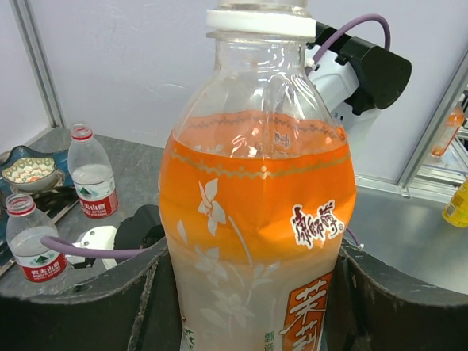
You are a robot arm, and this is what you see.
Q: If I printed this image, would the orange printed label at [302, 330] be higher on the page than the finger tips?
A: No.
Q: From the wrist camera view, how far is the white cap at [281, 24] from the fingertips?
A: Looks like 9.3 cm.
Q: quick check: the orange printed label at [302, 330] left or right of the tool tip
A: The orange printed label at [302, 330]? right.
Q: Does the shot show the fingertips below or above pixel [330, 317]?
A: In the shot, the fingertips are above pixel [330, 317].
